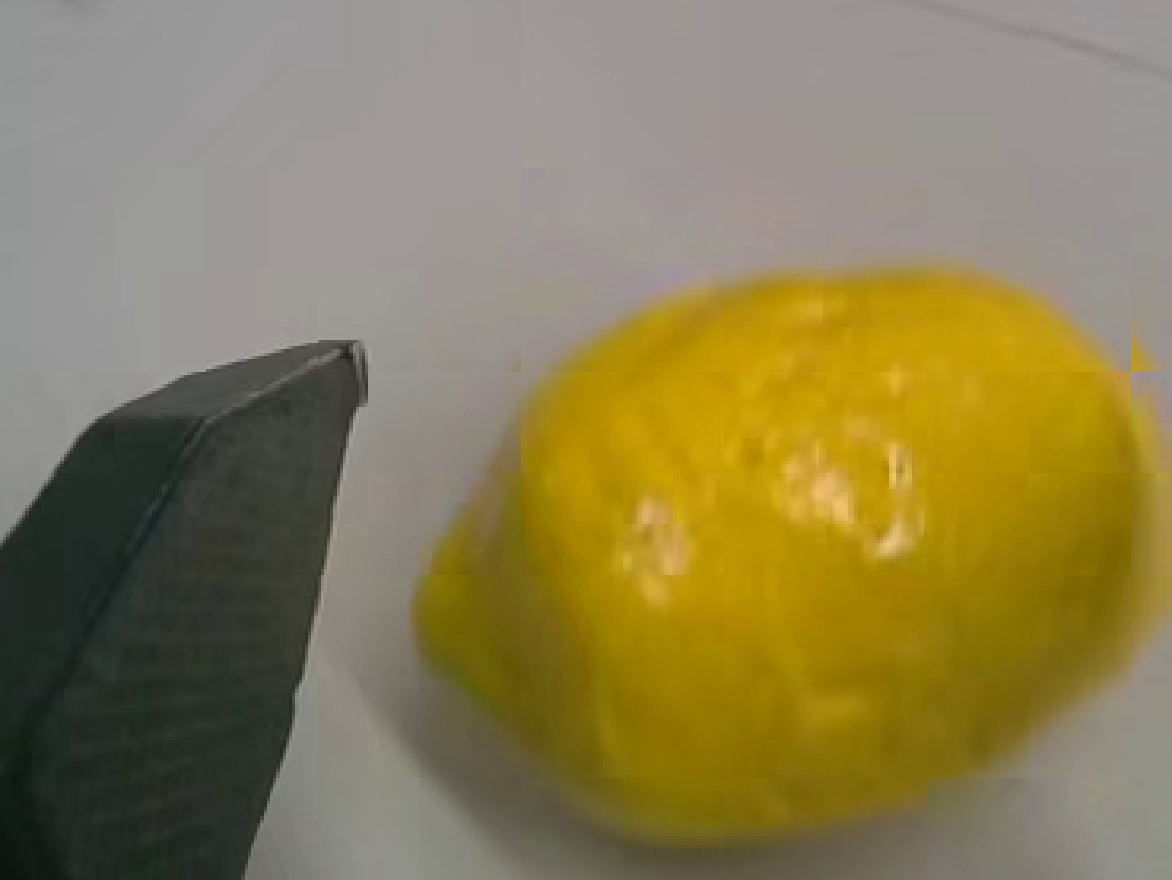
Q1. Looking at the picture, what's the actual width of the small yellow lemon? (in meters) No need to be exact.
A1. Around 0.06 metres

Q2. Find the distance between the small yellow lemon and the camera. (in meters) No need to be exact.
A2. Around 0.10 metres

